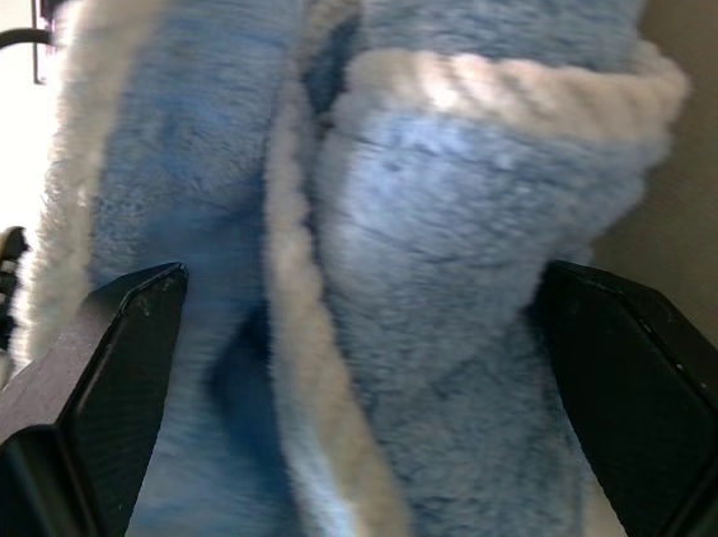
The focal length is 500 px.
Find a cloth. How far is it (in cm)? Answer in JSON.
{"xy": [366, 127], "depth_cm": 7.7}
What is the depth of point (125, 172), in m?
0.093
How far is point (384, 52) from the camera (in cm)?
7.6
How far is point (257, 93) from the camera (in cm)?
9.8
